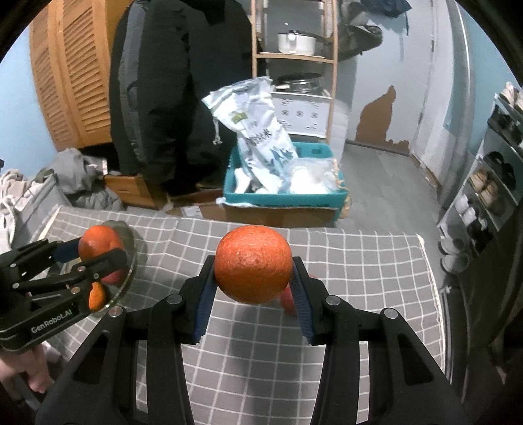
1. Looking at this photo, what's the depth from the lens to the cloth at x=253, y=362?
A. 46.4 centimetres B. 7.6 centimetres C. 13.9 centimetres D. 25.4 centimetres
D. 25.4 centimetres
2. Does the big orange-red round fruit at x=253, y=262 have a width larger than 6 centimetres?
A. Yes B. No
B. No
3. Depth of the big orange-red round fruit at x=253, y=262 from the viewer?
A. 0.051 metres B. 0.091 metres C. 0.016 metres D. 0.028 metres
B. 0.091 metres
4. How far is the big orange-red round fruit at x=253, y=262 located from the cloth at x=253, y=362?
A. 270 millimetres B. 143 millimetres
A. 270 millimetres
